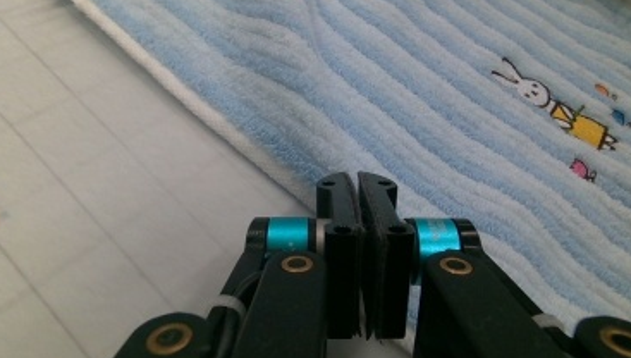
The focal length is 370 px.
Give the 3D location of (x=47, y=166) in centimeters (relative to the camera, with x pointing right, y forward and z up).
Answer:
(-7.7, 10.7, 0.4)

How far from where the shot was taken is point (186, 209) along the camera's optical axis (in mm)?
109

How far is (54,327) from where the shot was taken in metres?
0.087

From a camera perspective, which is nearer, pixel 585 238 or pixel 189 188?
pixel 189 188

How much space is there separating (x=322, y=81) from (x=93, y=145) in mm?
83

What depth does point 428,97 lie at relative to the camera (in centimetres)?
15.6

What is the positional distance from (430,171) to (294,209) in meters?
0.054

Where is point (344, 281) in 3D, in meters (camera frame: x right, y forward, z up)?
(0.006, 0.077, -0.021)

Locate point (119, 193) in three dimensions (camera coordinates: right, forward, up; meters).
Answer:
(-0.057, 0.107, -0.004)

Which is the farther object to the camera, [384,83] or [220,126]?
[384,83]

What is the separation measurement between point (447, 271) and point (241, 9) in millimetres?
135

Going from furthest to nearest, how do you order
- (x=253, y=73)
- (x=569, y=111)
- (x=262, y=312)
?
(x=569, y=111)
(x=253, y=73)
(x=262, y=312)

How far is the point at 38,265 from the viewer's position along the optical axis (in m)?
0.093

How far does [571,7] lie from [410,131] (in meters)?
0.173

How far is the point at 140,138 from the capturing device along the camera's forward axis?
11.8cm

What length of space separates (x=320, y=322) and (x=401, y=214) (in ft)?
0.253

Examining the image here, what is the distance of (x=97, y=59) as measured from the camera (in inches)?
5.17

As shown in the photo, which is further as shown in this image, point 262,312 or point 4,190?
point 4,190

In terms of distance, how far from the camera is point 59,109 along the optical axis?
118 millimetres

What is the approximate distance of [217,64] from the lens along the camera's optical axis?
0.466 feet

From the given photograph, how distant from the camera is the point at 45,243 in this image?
96mm

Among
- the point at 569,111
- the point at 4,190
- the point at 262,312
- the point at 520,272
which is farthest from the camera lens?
the point at 569,111

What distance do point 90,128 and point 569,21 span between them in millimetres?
256
